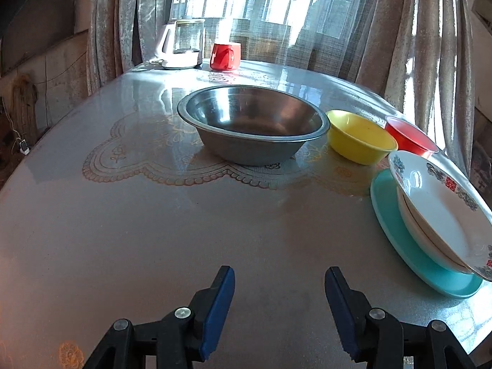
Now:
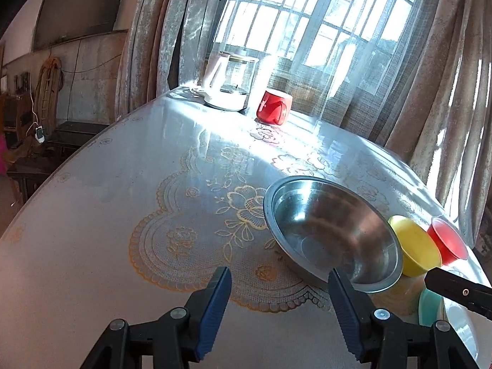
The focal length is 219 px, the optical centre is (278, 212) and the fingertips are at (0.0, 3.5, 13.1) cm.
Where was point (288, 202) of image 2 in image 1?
[211, 109]
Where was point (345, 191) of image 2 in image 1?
[262, 89]
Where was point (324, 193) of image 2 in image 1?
[243, 95]
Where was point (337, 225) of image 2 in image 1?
[261, 119]
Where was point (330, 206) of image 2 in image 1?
[251, 104]
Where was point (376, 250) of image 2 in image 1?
[301, 125]
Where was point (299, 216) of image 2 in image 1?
[224, 118]
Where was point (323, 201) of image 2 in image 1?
[243, 102]
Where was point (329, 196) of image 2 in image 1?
[248, 97]
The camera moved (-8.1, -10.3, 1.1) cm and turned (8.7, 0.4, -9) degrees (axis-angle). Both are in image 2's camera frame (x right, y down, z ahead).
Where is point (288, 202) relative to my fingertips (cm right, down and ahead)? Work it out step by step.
Match in image 1: (211, 109)
Lens distortion: too large to triangulate
Depth ≈ 26.3 cm
Right of the camera = (x - centre x) × depth / focal length = (288 - 278) × 26.3 / 219 = 1.2 cm
Down from the camera = (y - centre y) × depth / focal length = (202 - 212) × 26.3 / 219 = -1.2 cm
Offset = (right, down, depth) - fingertips = (1.2, -1.2, 26.3) - (0.0, 3.5, 13.1) = (1.2, -4.7, 13.2) cm
Between the fingers? no
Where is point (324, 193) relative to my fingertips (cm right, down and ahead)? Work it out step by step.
Match in image 1: (243, 95)
Lens distortion: too large to triangulate
Depth ≈ 28.7 cm
Right of the camera = (x - centre x) × depth / focal length = (324 - 278) × 28.7 / 219 = 6.0 cm
Down from the camera = (y - centre y) × depth / focal length = (193 - 212) × 28.7 / 219 = -2.5 cm
Offset = (right, down, depth) - fingertips = (6.0, -2.5, 28.7) - (0.0, 3.5, 13.1) = (6.0, -6.0, 15.6) cm
Between the fingers? no
